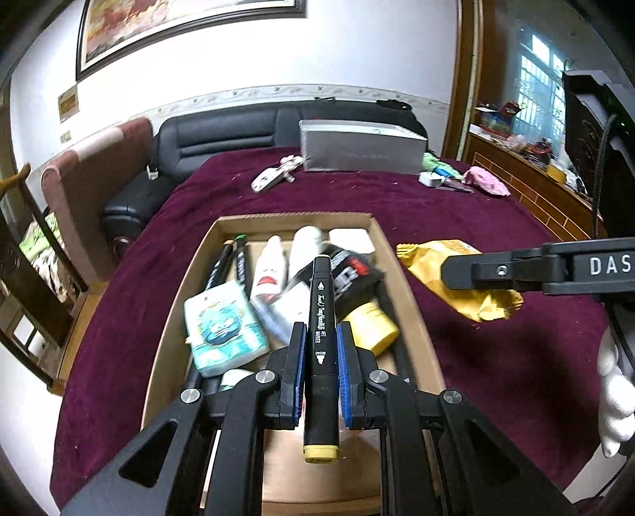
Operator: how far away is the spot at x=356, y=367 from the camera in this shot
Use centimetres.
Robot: I'd say 8.3 cm.
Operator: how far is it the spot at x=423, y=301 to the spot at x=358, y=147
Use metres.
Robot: It comes to 0.369 m.
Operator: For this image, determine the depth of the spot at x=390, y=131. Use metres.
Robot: Its depth is about 0.592 m.
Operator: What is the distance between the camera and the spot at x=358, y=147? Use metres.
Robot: I'd say 0.469 m.
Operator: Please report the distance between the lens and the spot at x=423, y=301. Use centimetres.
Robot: I'd estimate 23.8 cm.
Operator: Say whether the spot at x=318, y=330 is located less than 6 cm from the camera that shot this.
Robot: No.
